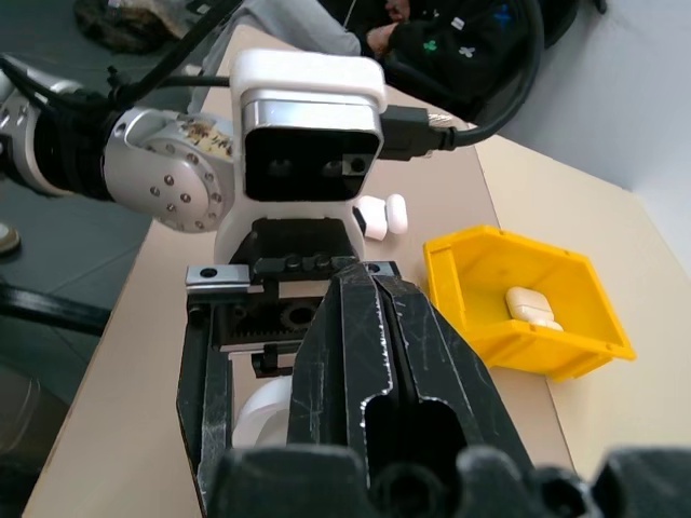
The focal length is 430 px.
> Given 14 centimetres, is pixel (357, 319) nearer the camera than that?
yes
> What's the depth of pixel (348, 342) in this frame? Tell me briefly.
6.5 centimetres from the camera.
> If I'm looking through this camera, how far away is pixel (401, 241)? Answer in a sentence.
The depth is 45.6 centimetres.
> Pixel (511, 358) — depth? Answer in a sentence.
The depth is 38.2 centimetres.
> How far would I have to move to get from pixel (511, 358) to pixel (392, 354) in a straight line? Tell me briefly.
About 35.8 centimetres.
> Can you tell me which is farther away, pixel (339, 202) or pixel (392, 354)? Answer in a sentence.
That's pixel (339, 202).
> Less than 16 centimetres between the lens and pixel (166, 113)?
no
